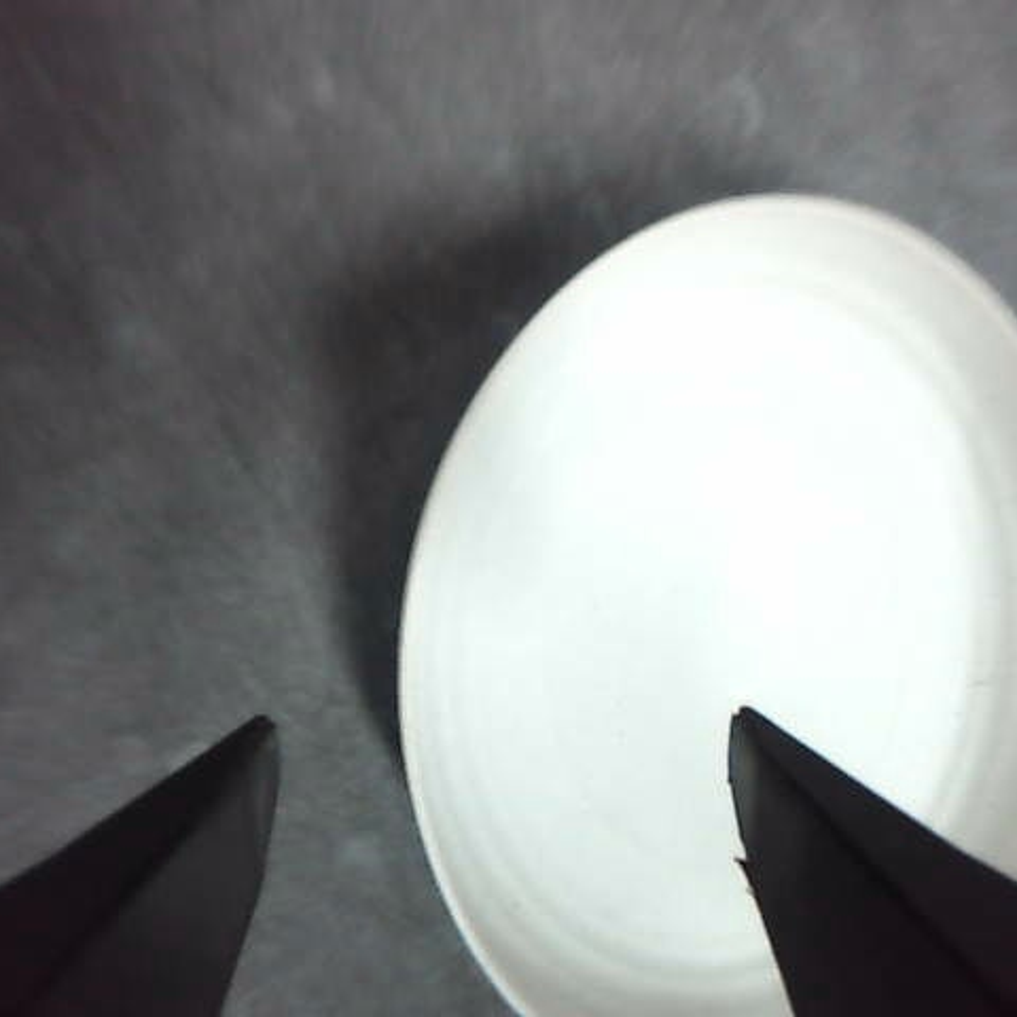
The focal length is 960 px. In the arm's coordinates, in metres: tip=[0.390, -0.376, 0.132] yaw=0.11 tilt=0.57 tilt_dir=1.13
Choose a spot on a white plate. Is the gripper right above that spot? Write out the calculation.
White plate: at (772, 471)
Going straight down, the gripper lands at: (393, 700)
Error right in the image ≈ 0.106 m
Error up in the image ≈ 0.055 m
Image right, in the arm's axes = (cos(yaw), sin(yaw)) = (cos(0.11), sin(0.11)) = (0.994, 0.110)
Image up, in the arm's axes = (-sin(yaw), cos(yaw)) = (-0.110, 0.994)
Move = error right * image right + error up * image up = 0.106 * (0.994, 0.110) + 0.055 * (-0.110, 0.994) = (0.099, 0.066) m
New position = tip + move = (0.390, -0.376) + (0.099, 0.066) = (0.489, -0.310) m
Length of the move = sqrt(0.099^2 + 0.066^2) = 0.119 m
Lined up (within 0.02 m)? 0.119 >= 0.02, so no
